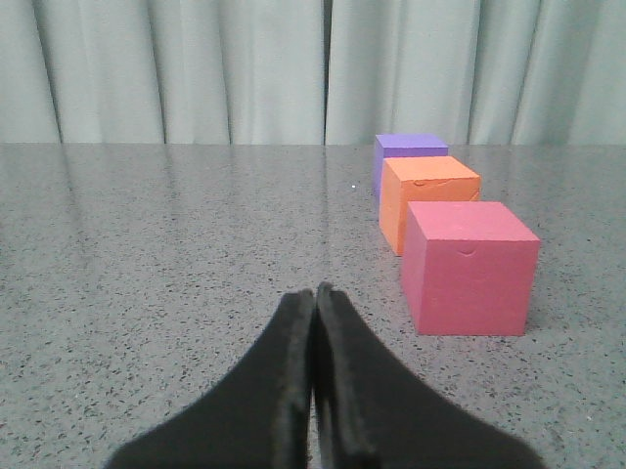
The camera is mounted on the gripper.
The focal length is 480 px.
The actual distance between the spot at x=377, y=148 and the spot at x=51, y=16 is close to 49.3 centimeters.
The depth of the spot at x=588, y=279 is 33.1 centimeters.
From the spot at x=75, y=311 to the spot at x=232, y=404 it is 26.6 centimeters.
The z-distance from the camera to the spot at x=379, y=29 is 67.0 centimeters.
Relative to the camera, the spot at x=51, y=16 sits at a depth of 65.3 centimeters.
